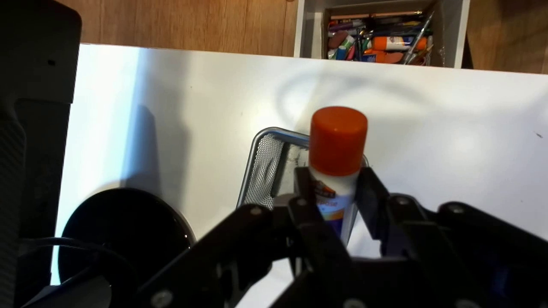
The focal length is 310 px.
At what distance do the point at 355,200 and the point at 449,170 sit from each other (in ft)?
0.763

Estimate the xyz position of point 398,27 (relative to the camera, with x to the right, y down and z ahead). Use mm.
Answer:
(259, -273, 662)

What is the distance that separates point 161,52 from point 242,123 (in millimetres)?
140

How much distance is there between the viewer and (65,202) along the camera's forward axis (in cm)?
43.3

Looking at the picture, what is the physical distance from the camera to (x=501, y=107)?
33.6cm

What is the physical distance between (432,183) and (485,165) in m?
0.057

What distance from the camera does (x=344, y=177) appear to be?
0.145 m

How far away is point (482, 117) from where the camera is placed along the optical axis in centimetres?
34.0

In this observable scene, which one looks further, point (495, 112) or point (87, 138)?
point (87, 138)

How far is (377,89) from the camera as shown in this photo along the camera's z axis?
35.5 centimetres

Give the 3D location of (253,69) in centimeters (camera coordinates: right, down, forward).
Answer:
(-2.7, -10.5, 38.0)

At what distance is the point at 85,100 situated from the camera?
0.422 meters

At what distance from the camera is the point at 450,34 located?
2.030 ft

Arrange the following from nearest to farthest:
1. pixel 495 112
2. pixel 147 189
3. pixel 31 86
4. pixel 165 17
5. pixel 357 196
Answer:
pixel 357 196
pixel 31 86
pixel 495 112
pixel 147 189
pixel 165 17

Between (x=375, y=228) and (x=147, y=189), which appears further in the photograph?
(x=147, y=189)

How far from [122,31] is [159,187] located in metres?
1.096

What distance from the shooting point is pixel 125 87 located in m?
0.411

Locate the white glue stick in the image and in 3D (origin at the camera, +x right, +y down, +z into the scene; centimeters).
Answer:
(338, 141), at (2.7, -0.6, 13.4)
